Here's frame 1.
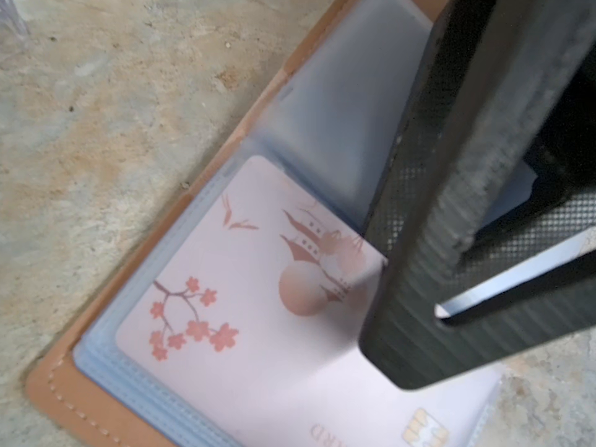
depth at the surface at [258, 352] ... 9.6 cm
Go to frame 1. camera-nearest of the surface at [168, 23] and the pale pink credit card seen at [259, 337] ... the pale pink credit card seen at [259, 337]
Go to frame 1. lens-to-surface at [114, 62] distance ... 11.6 cm
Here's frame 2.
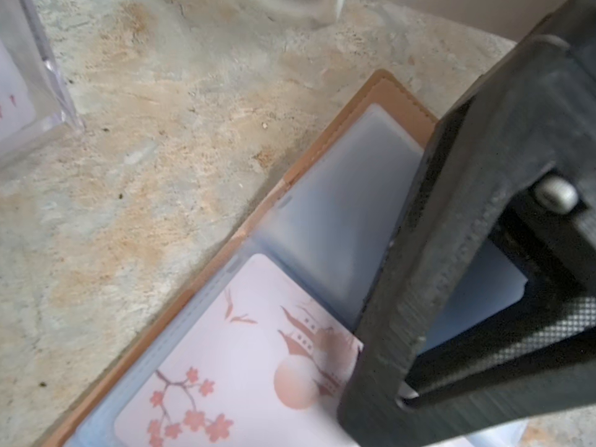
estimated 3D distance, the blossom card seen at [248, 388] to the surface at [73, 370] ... 4.1 cm
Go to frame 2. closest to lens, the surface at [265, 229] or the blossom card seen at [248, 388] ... the blossom card seen at [248, 388]
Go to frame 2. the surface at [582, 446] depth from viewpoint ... 13.7 cm
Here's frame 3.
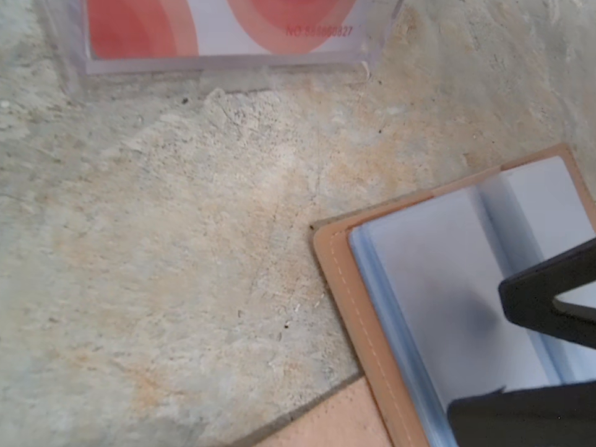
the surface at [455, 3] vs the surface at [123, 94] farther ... the surface at [455, 3]
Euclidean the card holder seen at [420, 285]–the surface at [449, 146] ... 6.6 cm
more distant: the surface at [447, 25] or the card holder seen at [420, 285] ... the surface at [447, 25]
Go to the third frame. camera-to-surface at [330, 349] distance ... 10.7 cm
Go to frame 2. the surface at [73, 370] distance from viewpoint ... 9.1 cm
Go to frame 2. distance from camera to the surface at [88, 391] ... 9.1 cm
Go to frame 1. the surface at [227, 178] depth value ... 11.4 cm
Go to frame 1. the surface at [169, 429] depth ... 8.5 cm
